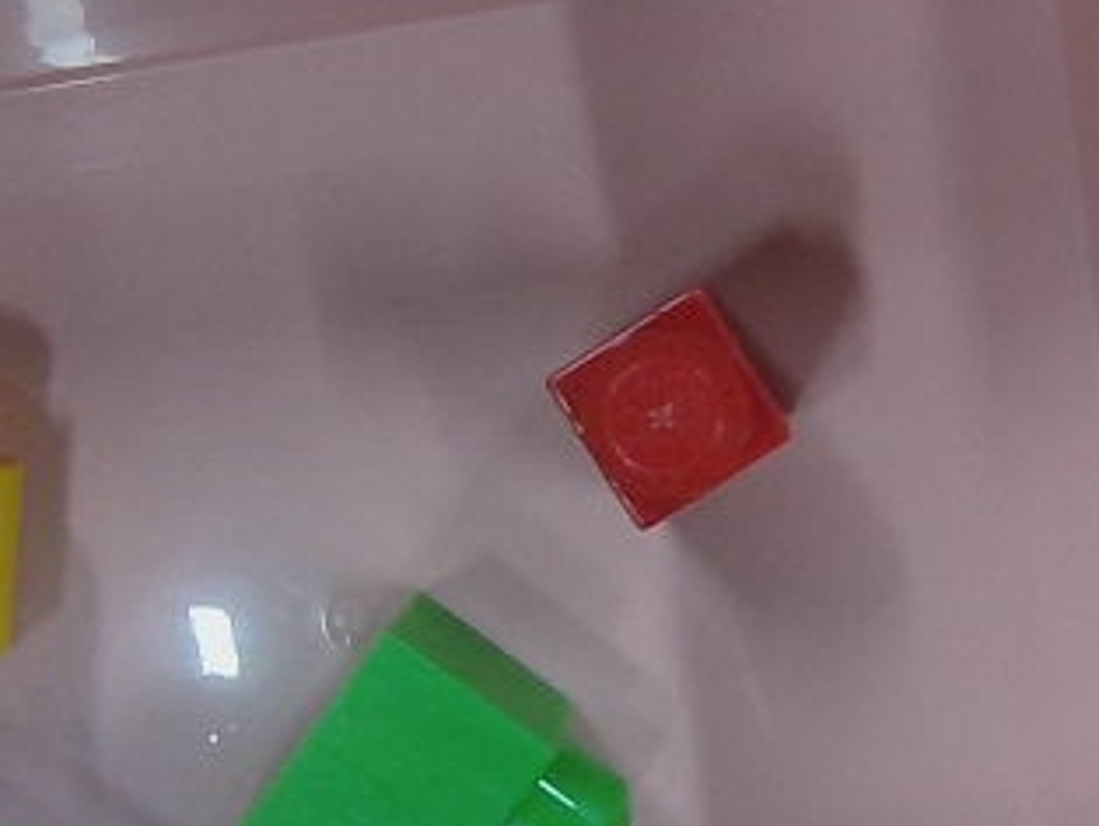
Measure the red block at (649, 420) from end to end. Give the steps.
Real span ≈ 3.3 cm
Edge pixels: (591, 457), (748, 359)
Apparent span = √((748 − 591)² + (457 − 359)²) = 185 px
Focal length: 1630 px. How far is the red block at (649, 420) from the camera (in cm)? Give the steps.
Depth = focal length × real span ÷ apparent span = 1630 × 3.3 ÷ 185 = 29.1 cm
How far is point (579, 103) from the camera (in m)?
0.307
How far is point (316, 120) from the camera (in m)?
0.309
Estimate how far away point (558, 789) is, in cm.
29.4
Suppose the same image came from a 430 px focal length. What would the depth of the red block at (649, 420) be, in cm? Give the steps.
Depth = focal length × real span ÷ apparent span = 430 × 3.3 ÷ 185 = 7.7 cm
